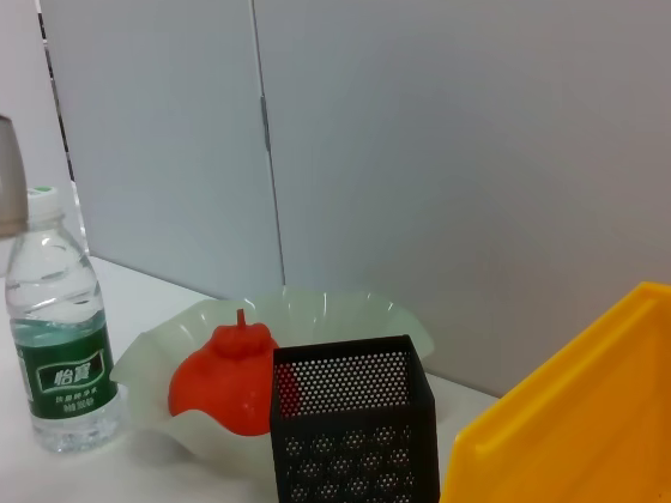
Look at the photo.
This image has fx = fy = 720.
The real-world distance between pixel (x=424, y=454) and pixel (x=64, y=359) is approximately 10.5 inches.
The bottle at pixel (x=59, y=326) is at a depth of 18.4 inches.
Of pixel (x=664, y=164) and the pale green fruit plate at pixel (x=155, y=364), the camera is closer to pixel (x=664, y=164).
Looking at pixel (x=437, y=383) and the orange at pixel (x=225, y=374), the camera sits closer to the orange at pixel (x=225, y=374).
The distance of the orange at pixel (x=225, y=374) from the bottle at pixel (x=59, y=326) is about 4.4 inches.
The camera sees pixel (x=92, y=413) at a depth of 19.3 inches.
